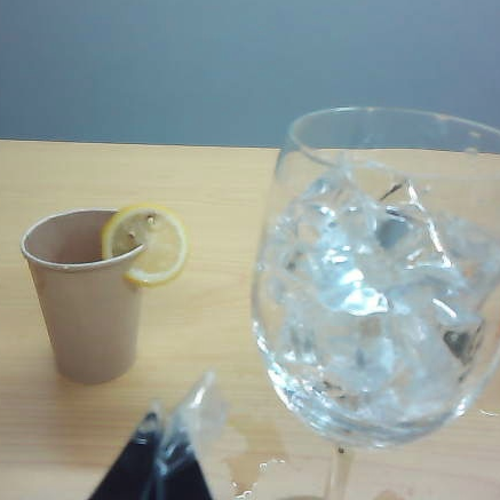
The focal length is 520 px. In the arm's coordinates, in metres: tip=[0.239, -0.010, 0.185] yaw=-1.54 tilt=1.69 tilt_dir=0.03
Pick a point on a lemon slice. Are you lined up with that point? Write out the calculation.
Lemon slice: at (148, 243)
Spot straight below the gripper: below the picture
Offset right in the picture ~ -0.030 m
Offset up in the picture ~ 0.201 m
Picture right, in the arm's axes = (cos(yaw), sin(yaw)) = (cos(-1.54), sin(-1.54)) = (0.031, -1.000)
Picture up, in the arm's axes = (-sin(yaw), cos(yaw)) = (1.000, 0.031)
Move = offset right * picture right + offset up * picture up = -0.030 * (0.031, -1.000) + 0.201 * (1.000, 0.031) = (0.200, 0.036) m
Goal = tip + move = (0.239, -0.010) + (0.200, 0.036) = (0.439, 0.026) m
Distance to move = sqrt(0.200**2 + 0.036**2) = 0.203 m
Lined up (within 0.02 m)? 0.203 >= 0.02, so no
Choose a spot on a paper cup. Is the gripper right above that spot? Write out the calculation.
Paper cup: at (89, 295)
Spot straight below the gripper: below the picture
Offset right in the picture ~ -0.061 m
Offset up in the picture ~ 0.180 m
Picture right, in the arm's axes = (cos(yaw), sin(yaw)) = (cos(-1.54), sin(-1.54)) = (0.031, -1.000)
Picture up, in the arm's axes = (-sin(yaw), cos(yaw)) = (1.000, 0.031)
Move = offset right * picture right + offset up * picture up = -0.061 * (0.031, -1.000) + 0.180 * (1.000, 0.031) = (0.178, 0.067) m
Goal = tip + move = (0.239, -0.010) + (0.178, 0.067) = (0.417, 0.057) m
Distance to move = sqrt(0.178**2 + 0.067**2) = 0.190 m
Lined up (within 0.02 m)? 0.190 >= 0.02, so no
